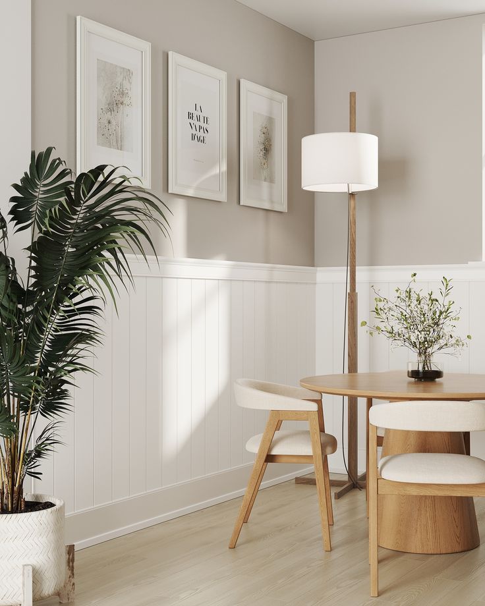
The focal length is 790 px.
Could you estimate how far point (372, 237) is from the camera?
4887 mm

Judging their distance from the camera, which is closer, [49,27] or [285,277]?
[49,27]

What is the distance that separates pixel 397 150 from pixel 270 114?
0.82m

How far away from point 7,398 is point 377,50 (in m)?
3.37

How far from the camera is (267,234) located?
459 centimetres

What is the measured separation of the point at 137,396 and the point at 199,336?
0.54 metres

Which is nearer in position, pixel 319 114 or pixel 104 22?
pixel 104 22

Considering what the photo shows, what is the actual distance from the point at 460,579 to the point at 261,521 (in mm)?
1112

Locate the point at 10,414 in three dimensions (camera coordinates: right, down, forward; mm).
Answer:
(-774, 373, 2627)

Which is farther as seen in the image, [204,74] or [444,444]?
[204,74]

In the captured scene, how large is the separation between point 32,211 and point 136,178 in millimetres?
871

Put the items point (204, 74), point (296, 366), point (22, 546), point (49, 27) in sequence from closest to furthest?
1. point (22, 546)
2. point (49, 27)
3. point (204, 74)
4. point (296, 366)

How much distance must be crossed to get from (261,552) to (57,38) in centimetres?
228

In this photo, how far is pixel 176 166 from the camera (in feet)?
12.6

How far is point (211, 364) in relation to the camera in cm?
410

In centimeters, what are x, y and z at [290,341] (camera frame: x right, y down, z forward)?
(29, 23, 476)

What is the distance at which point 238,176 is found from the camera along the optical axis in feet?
14.2

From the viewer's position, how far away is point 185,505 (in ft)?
12.9

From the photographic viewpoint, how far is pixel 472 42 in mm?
4562

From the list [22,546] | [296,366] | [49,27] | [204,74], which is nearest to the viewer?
[22,546]

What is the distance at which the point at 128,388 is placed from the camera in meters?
3.55

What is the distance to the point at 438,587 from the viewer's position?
2.85m

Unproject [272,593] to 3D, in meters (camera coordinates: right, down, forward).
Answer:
(0.11, 1.04, 2.82)
